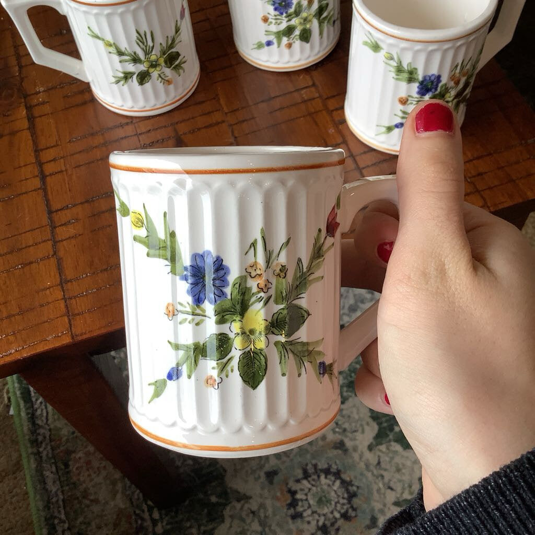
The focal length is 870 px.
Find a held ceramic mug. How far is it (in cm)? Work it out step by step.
Position in the image: (236, 294)
Opposite edges: (234, 454), (238, 149)
Size in the image = √((238 - 234)² + (454 - 149)²) = 305 px
True size ≈ 10.6 cm
Depth = focal length · true size / size in the image = 870 · 10.6 / 305 = 30.2 cm
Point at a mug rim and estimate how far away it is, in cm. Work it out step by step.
Position in the image: (227, 160)
Opposite edges: (109, 161), (344, 158)
Size in the image = √((344 - 109)² + (161 - 158)²) = 235 px
True size ≈ 7.8 cm
Depth = focal length · true size / size in the image = 870 · 7.8 / 235 = 28.9 cm
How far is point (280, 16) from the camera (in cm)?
39.6
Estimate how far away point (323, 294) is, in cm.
31.1
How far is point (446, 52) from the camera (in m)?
0.349
